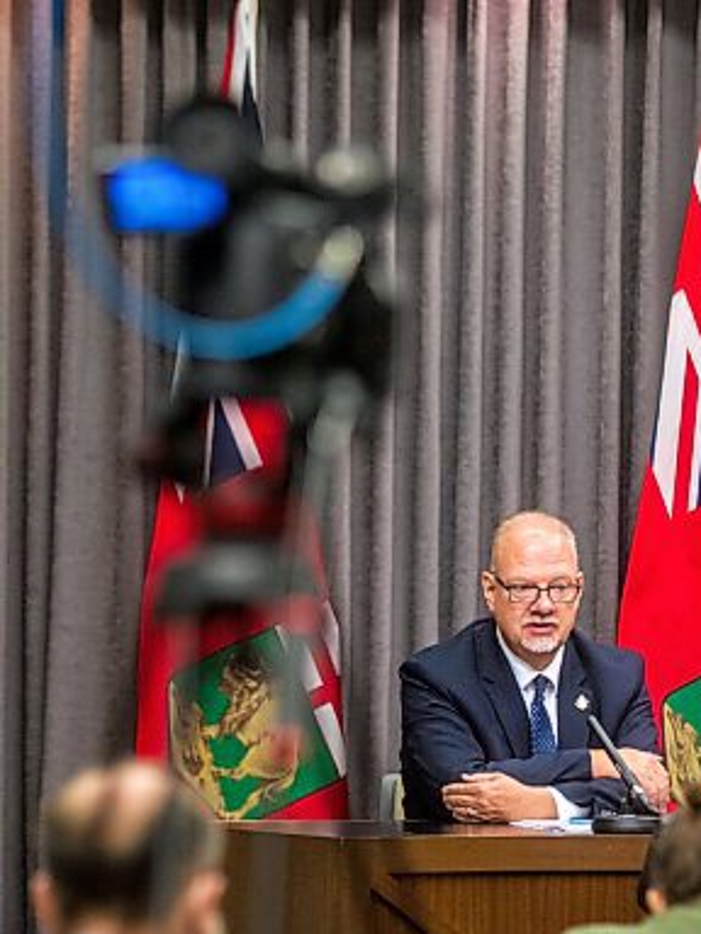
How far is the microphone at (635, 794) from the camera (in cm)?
960.9
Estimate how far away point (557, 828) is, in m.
9.641
